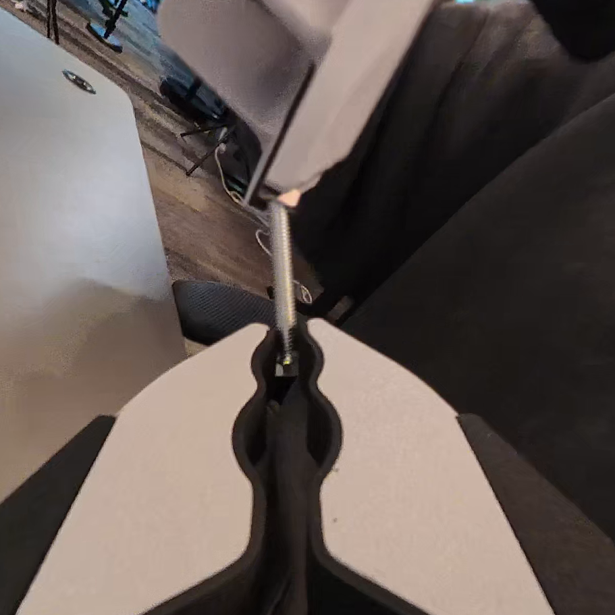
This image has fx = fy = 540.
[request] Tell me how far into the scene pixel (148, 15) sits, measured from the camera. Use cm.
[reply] 519.3 cm
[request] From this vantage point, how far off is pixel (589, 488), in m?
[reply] 0.264 m
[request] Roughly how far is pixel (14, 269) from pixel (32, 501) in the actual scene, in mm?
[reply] 254 mm
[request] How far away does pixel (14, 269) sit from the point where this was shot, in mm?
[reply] 295 mm
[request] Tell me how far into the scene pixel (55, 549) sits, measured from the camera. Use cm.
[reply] 6.7 cm
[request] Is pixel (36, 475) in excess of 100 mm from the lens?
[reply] no
